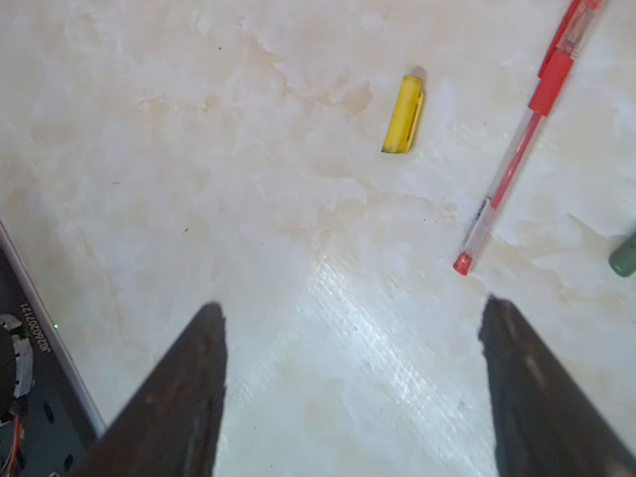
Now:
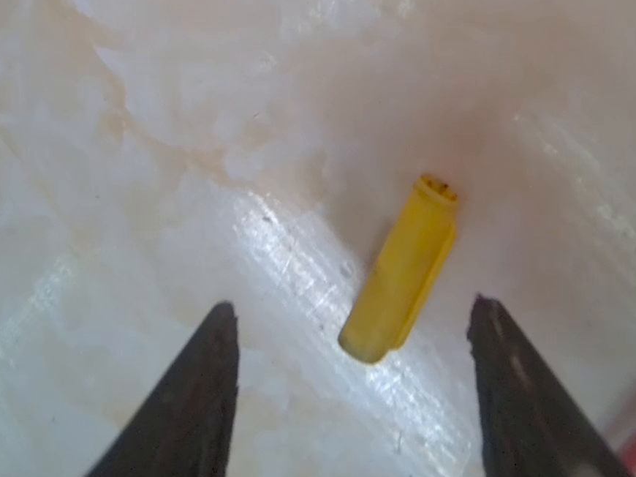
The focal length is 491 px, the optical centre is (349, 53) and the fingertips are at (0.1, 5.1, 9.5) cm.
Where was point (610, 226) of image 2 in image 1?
[484, 78]
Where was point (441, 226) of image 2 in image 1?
[417, 89]
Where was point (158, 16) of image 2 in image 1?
[298, 44]
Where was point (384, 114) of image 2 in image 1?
[390, 57]
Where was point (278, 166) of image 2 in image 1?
[352, 92]
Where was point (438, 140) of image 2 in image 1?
[412, 61]
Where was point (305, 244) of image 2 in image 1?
[366, 124]
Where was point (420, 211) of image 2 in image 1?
[406, 86]
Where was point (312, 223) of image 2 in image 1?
[367, 113]
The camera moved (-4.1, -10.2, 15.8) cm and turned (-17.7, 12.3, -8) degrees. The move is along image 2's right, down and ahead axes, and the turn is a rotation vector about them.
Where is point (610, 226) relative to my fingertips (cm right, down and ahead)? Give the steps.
Match in image 1: (484, 78)
Lens distortion: small
Without the rotation = (484, 78) rotated by (17.7, -12.3, 8) degrees = (383, -63)
Parallax in y = -63 - 226 = -289 px
Pixels from centre = -63 - 53 = -116 px
Depth = (focal length * move down - pixels from centre * move ahead) / parallax = (491 * (-10.2) - (-116) * 15.8) / (-289) = (-5008.2 - (-1832.8)) / (-289) = -3175.4 / (-289) = 11.0 cm
Right of the camera: about 5.8 cm
Down from the camera: about 3.6 cm
Offset = (right, down, depth) - fingertips = (5.8, 3.6, 11.0) - (0.1, 5.1, 9.5) = (5.7, -1.5, 1.5) cm
Between the fingers? no
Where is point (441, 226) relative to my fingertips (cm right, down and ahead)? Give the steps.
Match in image 1: (417, 89)
Lens distortion: small
Without the rotation = (417, 89) rotated by (17.7, -12.3, 8) degrees = (316, -63)
Parallax in y = -63 - 226 = -289 px
Pixels from centre = -63 - 53 = -116 px
Depth = (focal length * move down - pixels from centre * move ahead) / parallax = (491 * (-10.2) - (-116) * 15.8) / (-289) = (-5008.2 - (-1832.8)) / (-289) = -3175.4 / (-289) = 11.0 cm
Right of the camera: about 2.1 cm
Down from the camera: about 3.6 cm
Offset = (right, down, depth) - fingertips = (2.1, 3.6, 11.0) - (0.1, 5.1, 9.5) = (2.0, -1.5, 1.5) cm
Between the fingers? no
